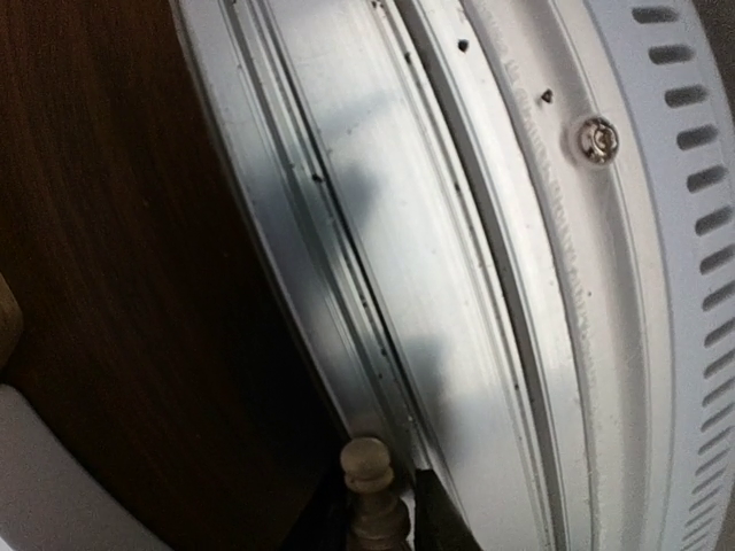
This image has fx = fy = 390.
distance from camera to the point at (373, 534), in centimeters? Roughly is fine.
The depth is 8 cm.
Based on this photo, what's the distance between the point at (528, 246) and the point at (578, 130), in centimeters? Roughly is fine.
Best guess: 3 cm.
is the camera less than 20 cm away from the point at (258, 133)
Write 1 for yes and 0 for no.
1
